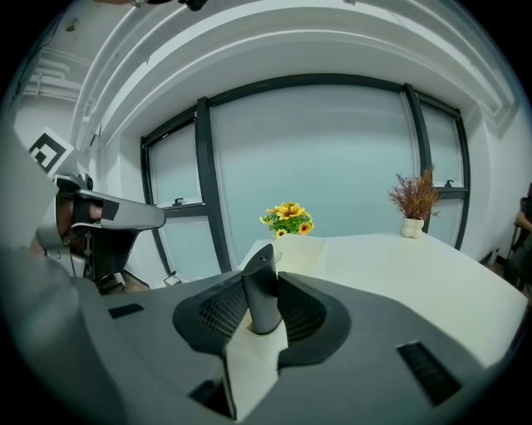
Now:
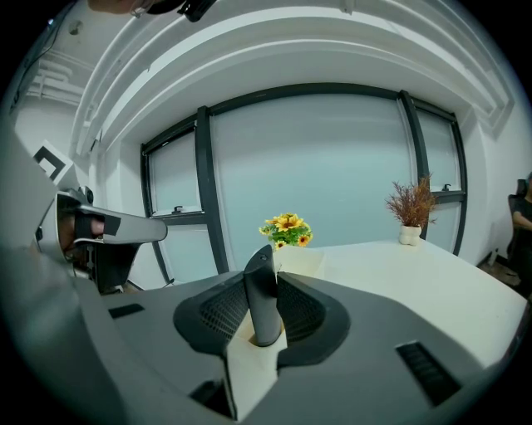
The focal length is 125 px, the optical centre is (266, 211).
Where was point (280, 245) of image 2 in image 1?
[281, 233]
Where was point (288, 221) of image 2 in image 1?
[290, 210]
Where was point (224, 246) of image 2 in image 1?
[225, 237]
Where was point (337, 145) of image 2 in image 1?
[339, 136]
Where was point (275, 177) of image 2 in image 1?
[276, 168]
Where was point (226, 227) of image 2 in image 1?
[227, 219]
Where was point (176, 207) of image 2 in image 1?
[177, 200]
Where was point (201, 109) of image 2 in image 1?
[201, 100]
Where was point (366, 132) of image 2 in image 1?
[368, 124]
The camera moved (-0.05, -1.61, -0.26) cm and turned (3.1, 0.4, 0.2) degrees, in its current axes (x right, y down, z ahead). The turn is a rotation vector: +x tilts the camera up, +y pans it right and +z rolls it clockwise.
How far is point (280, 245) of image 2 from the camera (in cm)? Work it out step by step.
In image 1: (281, 233)
Lens distortion: small
Corrected for the turn = (281, 233) rotated by (-3.1, -0.4, -0.2) degrees = (280, 240)
Disparity in y = 240 − 245 = -5 px, too small to triangulate
Depth ≈ 37.3 cm
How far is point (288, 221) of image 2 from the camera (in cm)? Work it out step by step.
In image 1: (290, 210)
Lens distortion: small
Corrected for the turn = (290, 210) rotated by (-3.1, -0.4, -0.2) degrees = (289, 217)
Disparity in y = 217 − 221 = -4 px, too small to triangulate
Depth ≈ 43.4 cm
